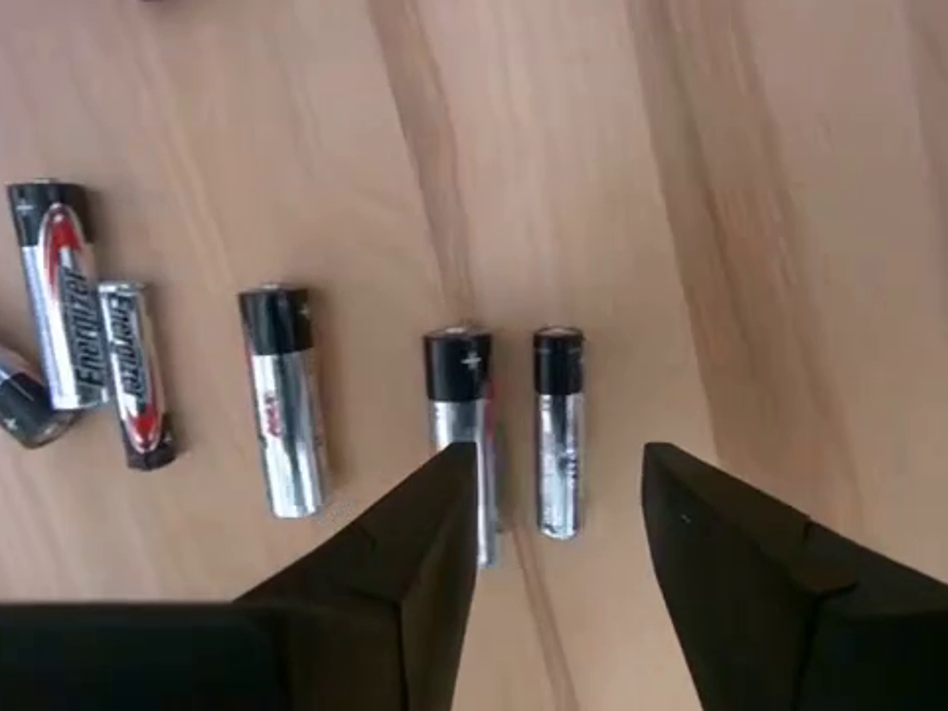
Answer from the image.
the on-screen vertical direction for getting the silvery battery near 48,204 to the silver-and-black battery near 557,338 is down
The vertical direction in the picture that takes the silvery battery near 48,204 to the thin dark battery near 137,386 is down.
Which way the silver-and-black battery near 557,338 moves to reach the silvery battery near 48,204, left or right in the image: left.
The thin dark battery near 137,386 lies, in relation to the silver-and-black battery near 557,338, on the left side of it in the image.
